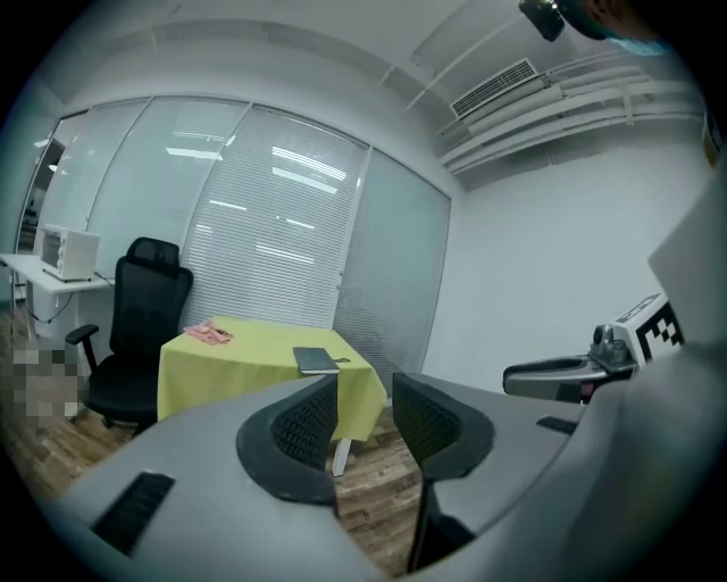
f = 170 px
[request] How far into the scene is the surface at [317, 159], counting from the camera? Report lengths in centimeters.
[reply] 108.3 cm
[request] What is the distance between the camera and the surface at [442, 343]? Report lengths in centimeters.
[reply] 162.4 cm
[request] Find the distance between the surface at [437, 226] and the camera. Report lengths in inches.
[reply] 66.0 in
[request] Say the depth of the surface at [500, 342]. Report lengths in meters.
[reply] 1.189 m
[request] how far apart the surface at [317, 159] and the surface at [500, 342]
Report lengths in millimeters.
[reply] 2066 mm
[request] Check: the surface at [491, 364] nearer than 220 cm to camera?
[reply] yes
